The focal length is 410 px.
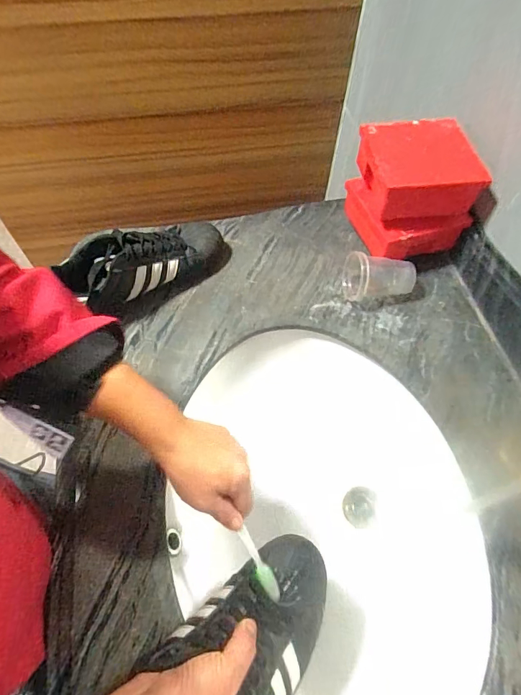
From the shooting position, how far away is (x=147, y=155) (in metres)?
1.000

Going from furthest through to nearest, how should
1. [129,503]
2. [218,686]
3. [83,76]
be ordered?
[83,76] > [129,503] > [218,686]

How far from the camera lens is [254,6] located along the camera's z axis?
2.539ft

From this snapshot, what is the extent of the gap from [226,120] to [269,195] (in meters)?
0.254

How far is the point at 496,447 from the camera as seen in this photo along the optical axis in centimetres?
46.9

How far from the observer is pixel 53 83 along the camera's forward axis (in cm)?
82.9

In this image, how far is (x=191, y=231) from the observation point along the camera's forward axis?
0.604m

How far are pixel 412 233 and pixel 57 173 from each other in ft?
2.823

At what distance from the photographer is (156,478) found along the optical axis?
0.459 metres

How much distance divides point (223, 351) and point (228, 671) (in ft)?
1.141

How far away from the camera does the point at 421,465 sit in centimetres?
58.4

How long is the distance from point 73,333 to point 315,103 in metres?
0.919

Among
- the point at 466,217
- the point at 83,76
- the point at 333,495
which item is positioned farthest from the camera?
the point at 83,76

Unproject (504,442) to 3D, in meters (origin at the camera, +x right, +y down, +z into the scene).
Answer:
(0.282, 0.109, 0.468)

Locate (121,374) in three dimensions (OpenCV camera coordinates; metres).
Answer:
(-0.123, 0.024, 0.361)

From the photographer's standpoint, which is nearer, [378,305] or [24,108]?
[378,305]

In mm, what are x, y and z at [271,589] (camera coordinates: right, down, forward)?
(11, 233, 390)

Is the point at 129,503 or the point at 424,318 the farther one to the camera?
the point at 424,318

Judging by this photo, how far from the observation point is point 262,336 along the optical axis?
598mm

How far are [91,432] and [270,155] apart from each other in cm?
88.4

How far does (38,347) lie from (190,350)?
0.246 meters

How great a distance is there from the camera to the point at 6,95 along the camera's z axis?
2.726 ft

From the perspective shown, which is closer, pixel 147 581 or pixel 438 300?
pixel 147 581
